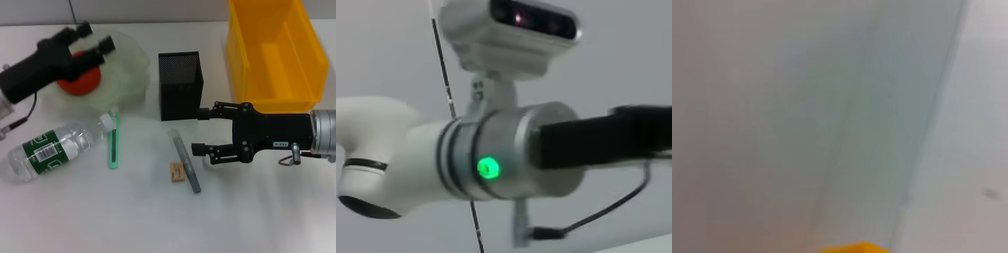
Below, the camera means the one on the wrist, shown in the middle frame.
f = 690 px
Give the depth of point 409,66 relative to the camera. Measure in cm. 81.4
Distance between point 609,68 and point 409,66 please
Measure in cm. 23.6
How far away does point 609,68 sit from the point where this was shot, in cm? 83.2
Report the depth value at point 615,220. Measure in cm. 85.6
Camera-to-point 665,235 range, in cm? 84.9
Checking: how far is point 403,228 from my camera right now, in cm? 83.2
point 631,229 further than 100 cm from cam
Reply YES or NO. NO.
